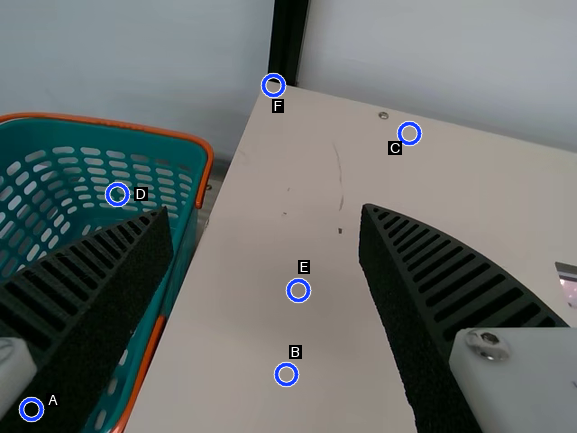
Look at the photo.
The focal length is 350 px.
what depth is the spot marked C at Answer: around 46.7 centimeters
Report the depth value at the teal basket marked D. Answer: around 55.0 centimeters
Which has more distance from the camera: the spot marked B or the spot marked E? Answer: the spot marked E
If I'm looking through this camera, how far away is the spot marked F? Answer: around 48.8 centimeters
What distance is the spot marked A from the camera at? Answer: around 6.4 centimeters
